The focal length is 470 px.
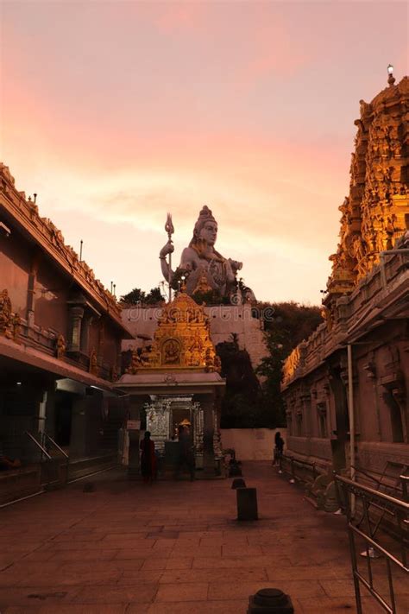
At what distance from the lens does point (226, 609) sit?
5215 mm

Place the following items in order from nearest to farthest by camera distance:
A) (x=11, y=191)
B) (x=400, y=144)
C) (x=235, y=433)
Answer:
1. (x=11, y=191)
2. (x=400, y=144)
3. (x=235, y=433)

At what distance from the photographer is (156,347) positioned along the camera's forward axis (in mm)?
19781

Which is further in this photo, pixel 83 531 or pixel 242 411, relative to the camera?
pixel 242 411

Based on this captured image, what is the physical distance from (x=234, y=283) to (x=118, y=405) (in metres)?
40.0

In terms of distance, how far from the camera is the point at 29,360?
13320 millimetres

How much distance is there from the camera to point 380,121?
19609 mm

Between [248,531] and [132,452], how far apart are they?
1020cm

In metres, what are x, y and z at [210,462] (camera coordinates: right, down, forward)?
(0.21, 5.93, 18.08)

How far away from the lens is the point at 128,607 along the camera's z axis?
5.33 meters

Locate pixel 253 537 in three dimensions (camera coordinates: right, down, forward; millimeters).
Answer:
(880, 4158, 8547)

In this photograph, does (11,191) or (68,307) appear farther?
(68,307)

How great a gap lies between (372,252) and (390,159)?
12.6 feet

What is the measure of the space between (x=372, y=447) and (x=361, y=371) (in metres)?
1.84

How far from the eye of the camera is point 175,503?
1248cm

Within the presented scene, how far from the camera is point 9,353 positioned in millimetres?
12094

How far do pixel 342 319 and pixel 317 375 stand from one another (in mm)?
4862

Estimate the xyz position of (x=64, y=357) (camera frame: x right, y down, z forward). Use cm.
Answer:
(-587, 210, 1983)

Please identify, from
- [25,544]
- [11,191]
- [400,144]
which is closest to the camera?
[25,544]

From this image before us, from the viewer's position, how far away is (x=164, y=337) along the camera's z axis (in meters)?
20.0

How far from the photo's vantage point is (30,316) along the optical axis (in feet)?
55.5

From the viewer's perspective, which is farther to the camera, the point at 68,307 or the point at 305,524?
the point at 68,307

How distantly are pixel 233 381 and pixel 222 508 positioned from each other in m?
32.0
